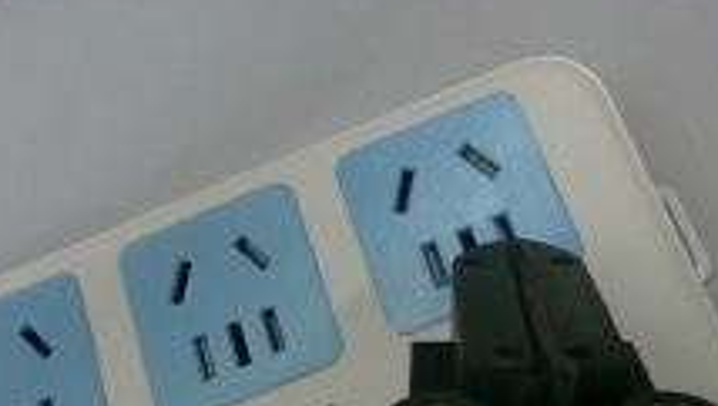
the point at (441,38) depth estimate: 16.9cm
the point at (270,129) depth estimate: 17.3cm
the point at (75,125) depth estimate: 18.6cm
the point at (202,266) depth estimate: 13.2cm
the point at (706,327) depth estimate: 10.8cm
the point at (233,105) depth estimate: 17.7cm
